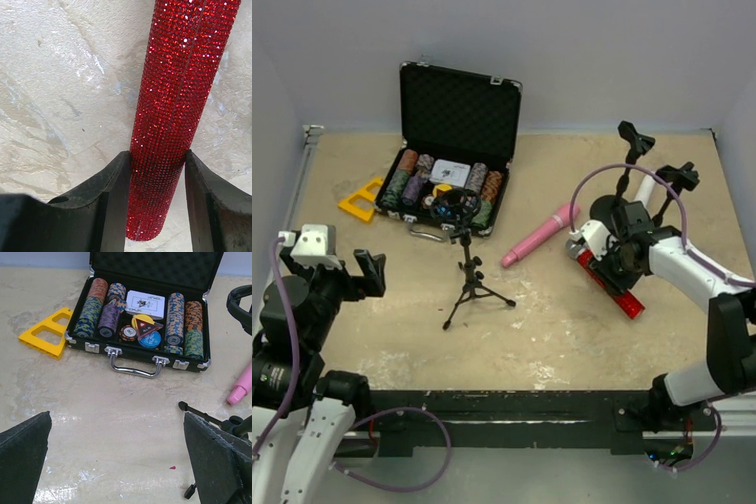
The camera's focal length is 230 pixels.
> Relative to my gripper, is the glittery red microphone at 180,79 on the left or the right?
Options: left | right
right
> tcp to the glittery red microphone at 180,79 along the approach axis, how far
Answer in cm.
0.9 centimeters
